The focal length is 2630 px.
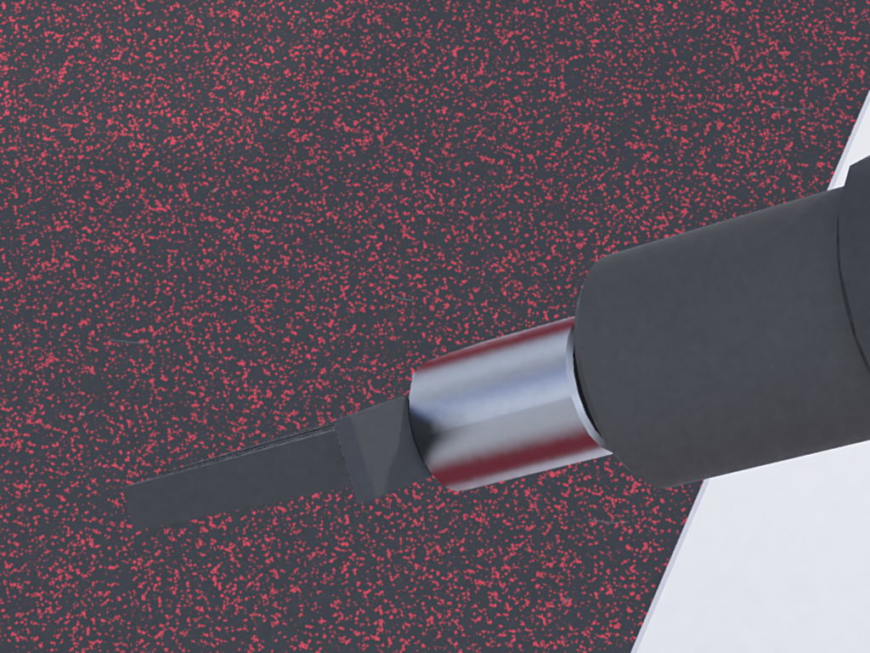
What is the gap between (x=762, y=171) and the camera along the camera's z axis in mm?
1682

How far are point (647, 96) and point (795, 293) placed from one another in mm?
1140

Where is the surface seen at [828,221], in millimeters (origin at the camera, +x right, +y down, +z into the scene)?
(88, -23, 586)

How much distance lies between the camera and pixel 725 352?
1.942ft

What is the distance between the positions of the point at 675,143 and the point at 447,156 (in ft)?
0.484

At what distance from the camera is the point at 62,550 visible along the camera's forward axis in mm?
1566

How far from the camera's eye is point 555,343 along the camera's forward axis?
2.030ft

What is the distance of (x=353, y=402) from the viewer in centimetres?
160.9

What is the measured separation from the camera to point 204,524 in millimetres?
1572

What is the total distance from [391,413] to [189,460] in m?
0.974

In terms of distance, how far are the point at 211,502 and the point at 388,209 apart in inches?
39.61

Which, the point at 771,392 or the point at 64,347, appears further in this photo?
the point at 64,347

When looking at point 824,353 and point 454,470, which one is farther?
point 454,470

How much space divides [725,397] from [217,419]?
1031mm

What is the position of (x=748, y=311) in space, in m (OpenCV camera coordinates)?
(0.070, -0.003, 0.589)

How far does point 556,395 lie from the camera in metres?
0.614

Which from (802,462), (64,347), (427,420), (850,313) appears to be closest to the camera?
(850,313)

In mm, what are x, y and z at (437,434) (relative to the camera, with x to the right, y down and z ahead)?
(1, 26, 631)

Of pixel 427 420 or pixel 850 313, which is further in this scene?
pixel 427 420

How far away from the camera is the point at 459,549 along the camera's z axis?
155.9 cm

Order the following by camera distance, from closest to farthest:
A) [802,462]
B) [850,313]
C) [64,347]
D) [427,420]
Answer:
1. [850,313]
2. [427,420]
3. [802,462]
4. [64,347]

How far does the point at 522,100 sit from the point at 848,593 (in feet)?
2.845

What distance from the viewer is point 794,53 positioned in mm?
1726
